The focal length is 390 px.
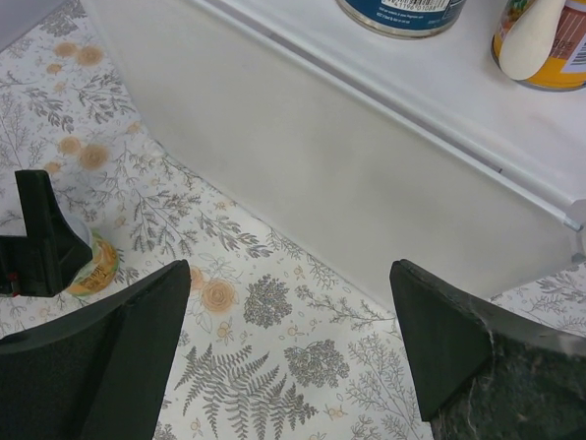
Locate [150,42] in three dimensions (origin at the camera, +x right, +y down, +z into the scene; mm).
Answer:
(-112, -139, 300)

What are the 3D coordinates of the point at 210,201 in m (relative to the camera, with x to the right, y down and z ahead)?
(-0.108, -0.025, 0.506)

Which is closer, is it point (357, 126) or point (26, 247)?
point (357, 126)

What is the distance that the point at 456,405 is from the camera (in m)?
0.090

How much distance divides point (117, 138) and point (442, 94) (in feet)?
1.526

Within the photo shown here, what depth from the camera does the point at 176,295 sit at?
0.432ft

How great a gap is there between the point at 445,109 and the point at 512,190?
2.08 inches

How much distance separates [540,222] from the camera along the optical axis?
190mm

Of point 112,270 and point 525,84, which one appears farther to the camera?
point 112,270

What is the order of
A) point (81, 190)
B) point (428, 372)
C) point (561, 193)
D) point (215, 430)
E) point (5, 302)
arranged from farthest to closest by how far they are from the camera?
point (81, 190), point (5, 302), point (215, 430), point (561, 193), point (428, 372)

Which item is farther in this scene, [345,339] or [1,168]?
[1,168]

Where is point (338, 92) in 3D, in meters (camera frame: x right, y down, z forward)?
(0.025, -0.070, 0.211)

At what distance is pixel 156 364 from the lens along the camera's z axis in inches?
4.48

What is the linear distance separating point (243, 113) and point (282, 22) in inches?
3.66

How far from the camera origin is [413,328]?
0.401 ft

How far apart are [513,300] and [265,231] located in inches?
12.61

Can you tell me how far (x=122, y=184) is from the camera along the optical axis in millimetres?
510

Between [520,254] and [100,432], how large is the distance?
22.1 cm

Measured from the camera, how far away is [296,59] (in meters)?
0.212

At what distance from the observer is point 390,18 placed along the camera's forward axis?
0.712 feet

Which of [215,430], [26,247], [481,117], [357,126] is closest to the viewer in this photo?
[481,117]

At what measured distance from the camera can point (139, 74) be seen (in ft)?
1.191

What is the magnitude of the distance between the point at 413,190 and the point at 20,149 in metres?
0.538
